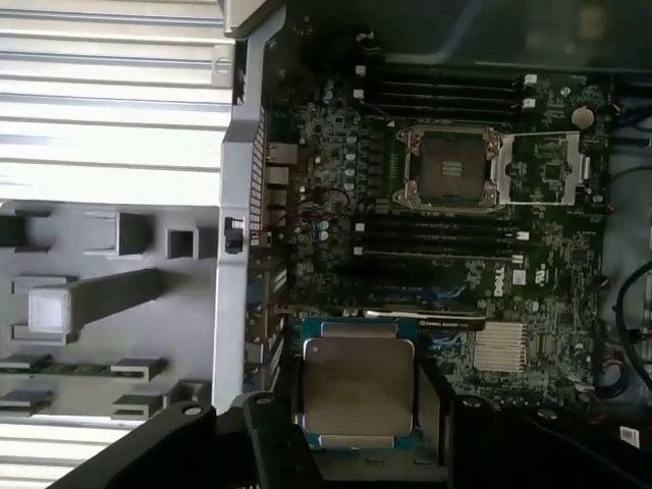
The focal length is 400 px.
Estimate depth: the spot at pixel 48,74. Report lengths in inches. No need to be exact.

15 inches

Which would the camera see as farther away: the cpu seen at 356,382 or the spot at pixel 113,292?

the spot at pixel 113,292

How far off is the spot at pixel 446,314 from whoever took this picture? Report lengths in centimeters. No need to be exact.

30 centimeters

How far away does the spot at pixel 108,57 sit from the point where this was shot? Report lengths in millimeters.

386 millimeters

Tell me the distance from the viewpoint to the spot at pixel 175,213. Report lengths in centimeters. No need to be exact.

38 centimeters

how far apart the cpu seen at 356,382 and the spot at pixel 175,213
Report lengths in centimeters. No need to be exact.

29 centimeters

